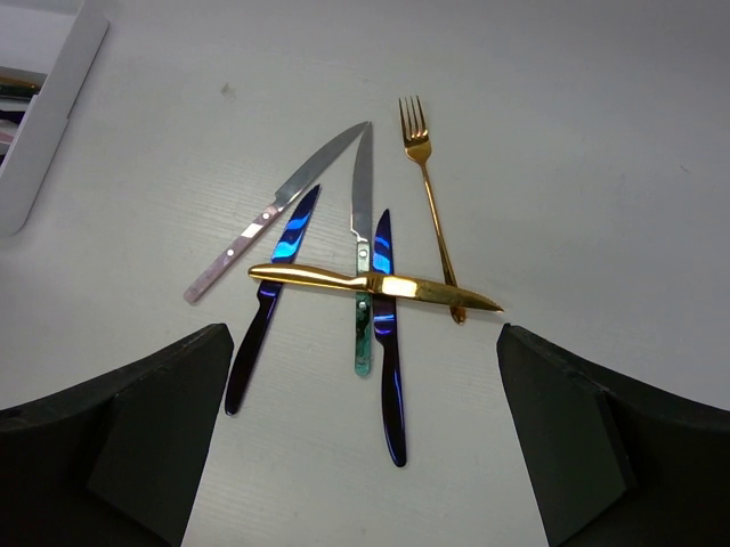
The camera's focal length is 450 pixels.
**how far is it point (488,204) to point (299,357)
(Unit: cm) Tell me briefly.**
The vector from point (488,204) to point (299,357) has a length of 21.1 centimeters.

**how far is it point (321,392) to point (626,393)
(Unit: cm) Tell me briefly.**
The vector from point (321,392) to point (626,393) has a length of 30.5 centimeters.

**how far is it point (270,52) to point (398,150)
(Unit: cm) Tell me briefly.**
The vector from point (270,52) to point (398,150) has a length of 17.4 centimeters.

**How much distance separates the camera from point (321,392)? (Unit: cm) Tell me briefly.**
Relative to the camera, point (321,392) sits at a depth of 36.7 centimeters.

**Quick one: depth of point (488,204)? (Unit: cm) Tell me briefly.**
Along the camera's viewing axis, point (488,204) is 39.6 centimeters out.

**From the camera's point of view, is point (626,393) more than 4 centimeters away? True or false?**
true

